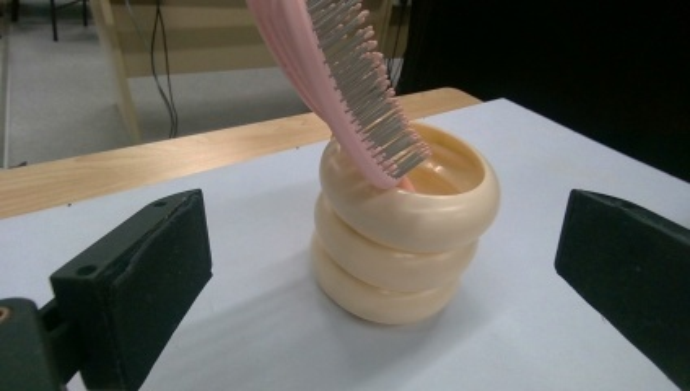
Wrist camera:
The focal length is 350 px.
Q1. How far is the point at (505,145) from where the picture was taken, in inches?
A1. Roughly 17.6 in.

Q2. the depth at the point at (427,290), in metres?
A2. Roughly 0.205 m.

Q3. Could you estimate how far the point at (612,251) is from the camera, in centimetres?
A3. Roughly 7.9 cm.

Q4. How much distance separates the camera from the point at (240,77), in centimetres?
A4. Roughly 222.4 cm.

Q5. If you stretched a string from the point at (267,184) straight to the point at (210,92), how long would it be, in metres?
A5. Roughly 1.932 m.

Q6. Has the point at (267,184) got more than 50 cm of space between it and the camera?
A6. No.

